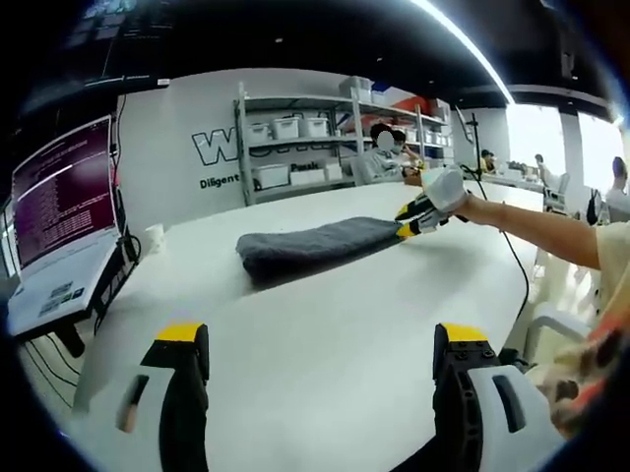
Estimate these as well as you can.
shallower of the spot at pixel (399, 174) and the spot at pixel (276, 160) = spot at pixel (399, 174)
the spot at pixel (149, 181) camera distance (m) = 1.85
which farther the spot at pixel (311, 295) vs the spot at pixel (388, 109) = spot at pixel (388, 109)
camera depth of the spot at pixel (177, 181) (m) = 2.09
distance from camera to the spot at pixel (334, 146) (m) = 3.05
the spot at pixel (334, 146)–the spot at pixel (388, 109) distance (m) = 1.12
